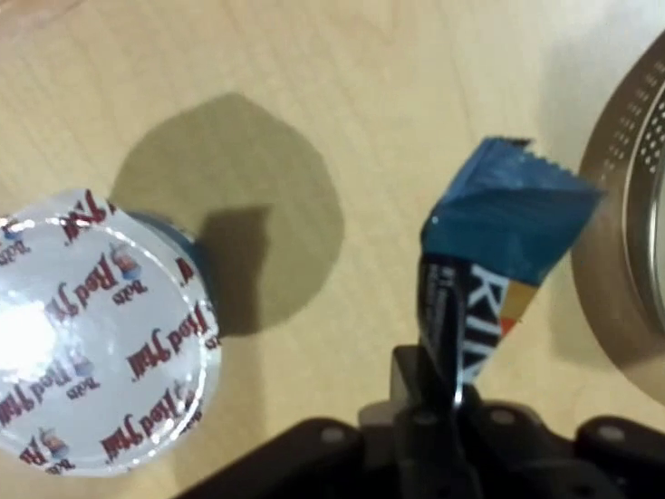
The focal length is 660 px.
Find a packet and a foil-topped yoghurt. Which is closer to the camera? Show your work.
Packet: pixel (505, 217), depth ≈ 14.0 cm
Foil-topped yoghurt: pixel (80, 339), depth ≈ 22.1 cm
Depths: 14.0 < 22.1
Answer: packet
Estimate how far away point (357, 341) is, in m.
0.31
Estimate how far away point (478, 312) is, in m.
0.14
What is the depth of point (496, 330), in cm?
14.4
